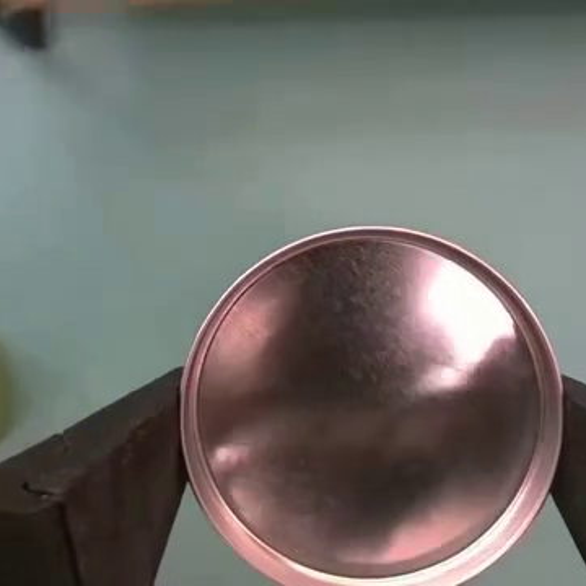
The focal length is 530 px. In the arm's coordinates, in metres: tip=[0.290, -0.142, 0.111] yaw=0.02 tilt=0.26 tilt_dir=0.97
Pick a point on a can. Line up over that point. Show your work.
Can: at (370, 404)
Where the gripper would land: (364, 390)
Gap right in the image ~ -0.002 m
Gap up in the image ~ 0.002 m
Image right, in the arm's axes = (cos(yaw), sin(yaw)) = (cos(0.02), sin(0.02)) = (1.000, 0.020)
Image up, in the arm's axes = (-sin(yaw), cos(yaw)) = (-0.020, 1.000)
Move = gap right * image right + gap up * image up = -0.002 * (1.000, 0.020) + 0.002 * (-0.020, 1.000) = (-0.002, 0.002) m
Goal = tip + move = (0.290, -0.142) + (-0.002, 0.002) = (0.288, -0.140) m
Distance to move = sqrt((-0.002)**2 + 0.002**2) = 0.003 m
Lined up before moving (within 0.02 m)? 0.003 < 0.02, so yes
